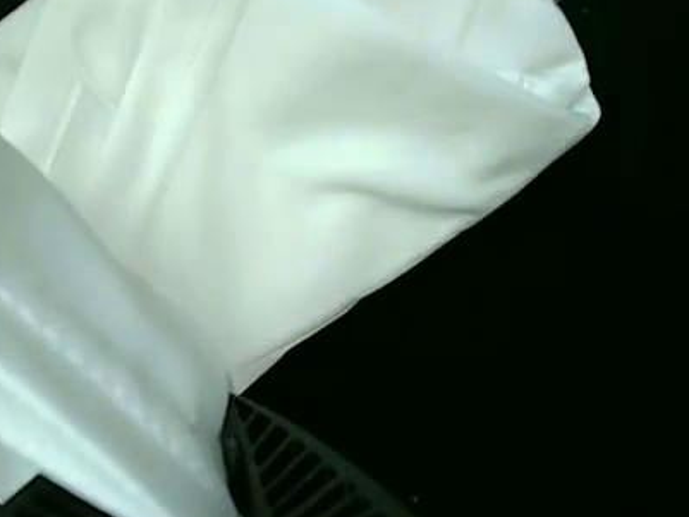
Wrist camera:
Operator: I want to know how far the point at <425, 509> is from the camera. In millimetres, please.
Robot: Roughly 226 millimetres from the viewpoint.
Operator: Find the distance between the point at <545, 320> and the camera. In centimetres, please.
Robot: I'd estimate 21.5 centimetres.
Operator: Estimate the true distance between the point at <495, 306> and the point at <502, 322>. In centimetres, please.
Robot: 0.5 centimetres or so.
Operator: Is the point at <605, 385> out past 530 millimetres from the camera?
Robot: no
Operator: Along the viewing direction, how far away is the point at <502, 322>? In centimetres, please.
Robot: I'd estimate 21.5 centimetres.
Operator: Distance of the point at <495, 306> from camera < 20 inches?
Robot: yes
